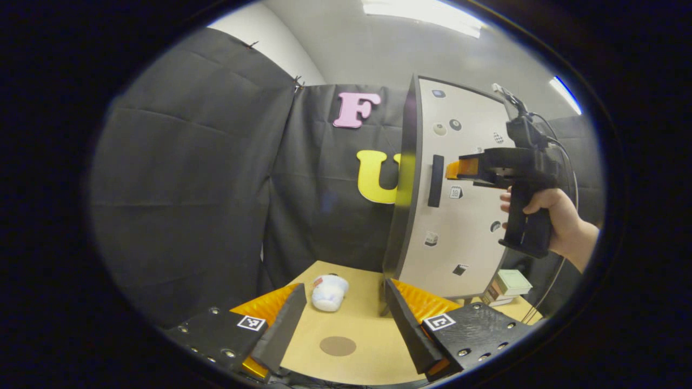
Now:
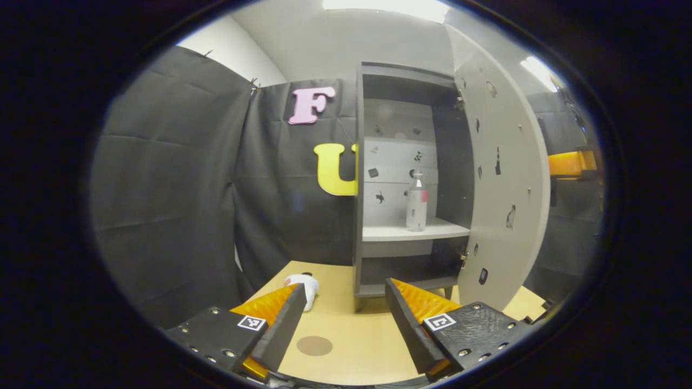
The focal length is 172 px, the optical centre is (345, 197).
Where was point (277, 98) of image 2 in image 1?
[321, 98]
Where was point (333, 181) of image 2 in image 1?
[373, 187]
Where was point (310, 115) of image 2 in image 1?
[354, 119]
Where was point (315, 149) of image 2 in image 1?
[358, 154]
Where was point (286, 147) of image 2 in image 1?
[328, 148]
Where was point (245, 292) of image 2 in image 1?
[262, 288]
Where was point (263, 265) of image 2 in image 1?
[288, 262]
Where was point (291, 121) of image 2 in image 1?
[335, 123]
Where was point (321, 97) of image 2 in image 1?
[366, 103]
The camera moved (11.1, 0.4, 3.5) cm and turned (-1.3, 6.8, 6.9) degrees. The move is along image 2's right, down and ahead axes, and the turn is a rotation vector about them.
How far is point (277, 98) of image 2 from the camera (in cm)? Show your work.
Same point in image 1: (321, 98)
Lens distortion: too large to triangulate
Depth ≈ 109.4 cm
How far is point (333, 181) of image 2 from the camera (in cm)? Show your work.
Same point in image 1: (373, 187)
Lens distortion: small
Corrected for the turn = (373, 187) rotated by (1.3, -6.8, -6.9) degrees = (351, 181)
Shift in x = 351 − 333 = 18 px
Pixels from centre = 351 − 345 = 6 px
Depth = (focal length × move right − pixels from centre × move ahead) ÷ shift = (172 × 11.1 − 6 × 3.5) ÷ 18 = (1909.2 − 21) ÷ 18 = 1888.2 ÷ 18 = 104.9 cm
